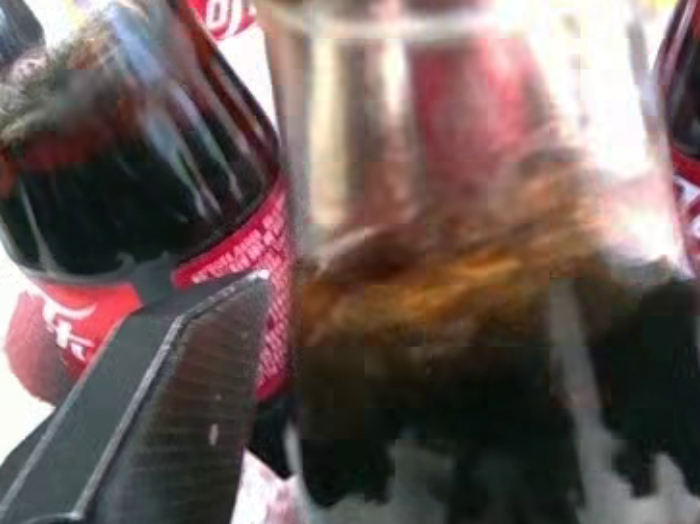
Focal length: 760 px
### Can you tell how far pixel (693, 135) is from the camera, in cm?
12.0 centimetres

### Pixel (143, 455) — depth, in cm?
6.6 centimetres

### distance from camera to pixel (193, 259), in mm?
119 millimetres

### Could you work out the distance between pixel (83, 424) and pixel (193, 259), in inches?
2.2 inches

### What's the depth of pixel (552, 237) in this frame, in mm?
71 millimetres

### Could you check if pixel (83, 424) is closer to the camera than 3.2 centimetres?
nope

